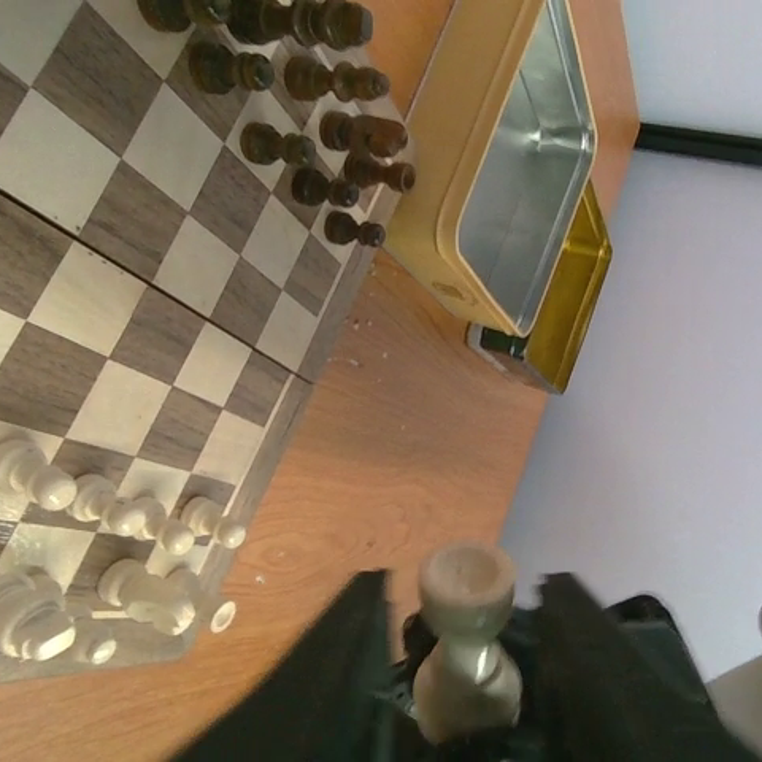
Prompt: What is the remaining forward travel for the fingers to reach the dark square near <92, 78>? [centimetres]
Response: 12.7 centimetres

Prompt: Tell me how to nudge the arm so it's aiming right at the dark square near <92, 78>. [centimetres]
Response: left 10.9 centimetres / up 7.7 centimetres

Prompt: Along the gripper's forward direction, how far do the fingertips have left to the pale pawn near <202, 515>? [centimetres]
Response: 13.9 centimetres

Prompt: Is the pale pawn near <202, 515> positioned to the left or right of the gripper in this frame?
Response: left

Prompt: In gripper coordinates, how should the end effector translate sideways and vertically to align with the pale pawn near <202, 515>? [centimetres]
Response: left 11.0 centimetres / down 8.8 centimetres

